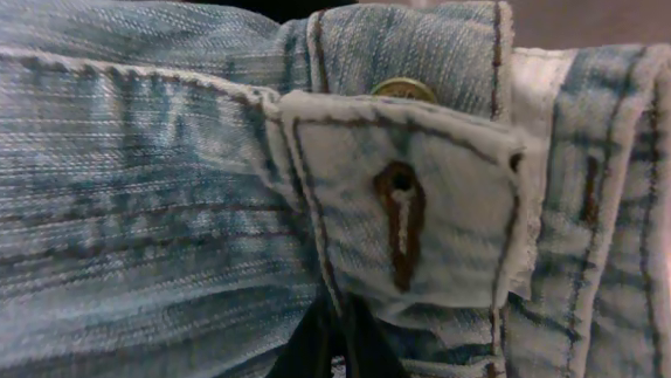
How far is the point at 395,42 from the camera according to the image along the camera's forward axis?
0.076 metres

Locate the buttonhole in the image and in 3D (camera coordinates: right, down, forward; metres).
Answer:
(401,217), at (0.014, 0.006, 0.079)

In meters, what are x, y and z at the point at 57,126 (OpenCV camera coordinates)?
(-0.059, -0.013, 0.081)

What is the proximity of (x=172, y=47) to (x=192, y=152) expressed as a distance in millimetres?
25

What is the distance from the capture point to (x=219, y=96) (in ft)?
0.267

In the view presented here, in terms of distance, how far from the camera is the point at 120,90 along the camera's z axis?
0.271 feet

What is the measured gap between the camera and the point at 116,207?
86mm

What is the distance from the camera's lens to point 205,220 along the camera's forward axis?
0.090 metres

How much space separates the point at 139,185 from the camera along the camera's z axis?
0.284ft

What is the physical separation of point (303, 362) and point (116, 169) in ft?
0.192

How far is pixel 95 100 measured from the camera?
82mm

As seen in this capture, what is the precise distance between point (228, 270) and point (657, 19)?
0.692 ft

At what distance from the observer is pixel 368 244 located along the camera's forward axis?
0.083m

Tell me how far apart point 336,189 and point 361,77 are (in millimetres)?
24

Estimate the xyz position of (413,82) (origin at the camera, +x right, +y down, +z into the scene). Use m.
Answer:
(0.016, -0.021, 0.076)

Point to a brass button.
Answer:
(402, 87)
